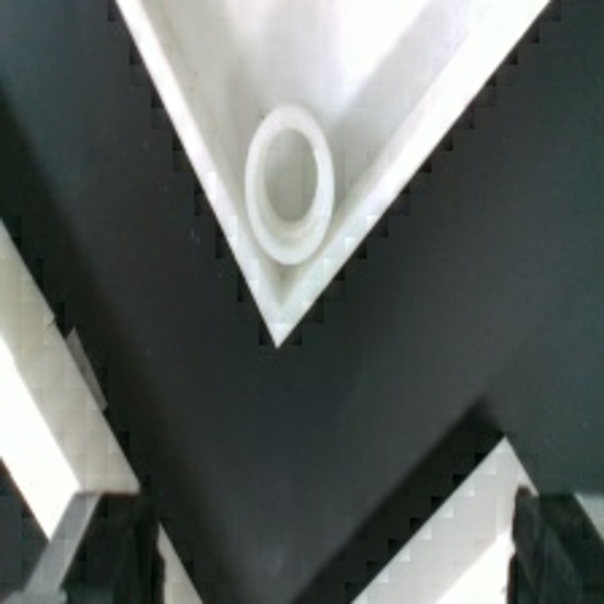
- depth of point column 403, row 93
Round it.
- 17 centimeters.
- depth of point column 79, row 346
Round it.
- 19 centimeters.
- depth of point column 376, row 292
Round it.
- 19 centimeters.
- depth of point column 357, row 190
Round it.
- 17 centimeters.
